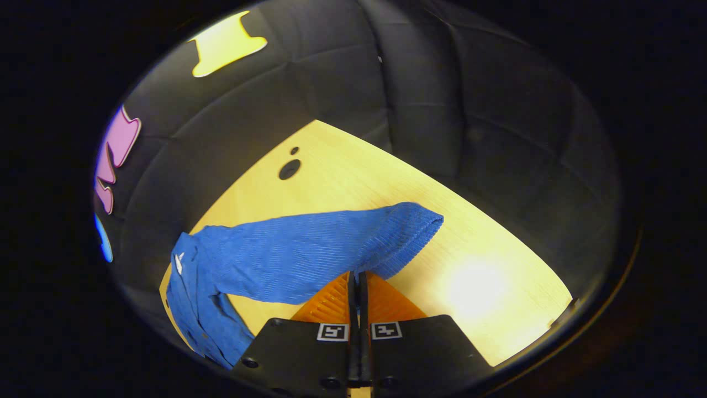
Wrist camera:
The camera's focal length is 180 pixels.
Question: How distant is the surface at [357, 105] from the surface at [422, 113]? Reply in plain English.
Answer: Just about 19.7 cm.

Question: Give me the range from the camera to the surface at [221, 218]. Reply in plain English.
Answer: 31.8 cm.

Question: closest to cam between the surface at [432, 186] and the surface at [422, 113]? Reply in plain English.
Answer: Should be the surface at [432, 186].

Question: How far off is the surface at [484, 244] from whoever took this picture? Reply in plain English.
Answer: I'd estimate 15.0 cm.

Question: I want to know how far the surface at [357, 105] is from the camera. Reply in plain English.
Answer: The camera is 45.3 cm from the surface at [357, 105].

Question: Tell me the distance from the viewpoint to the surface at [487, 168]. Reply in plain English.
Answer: I'd estimate 41.3 cm.

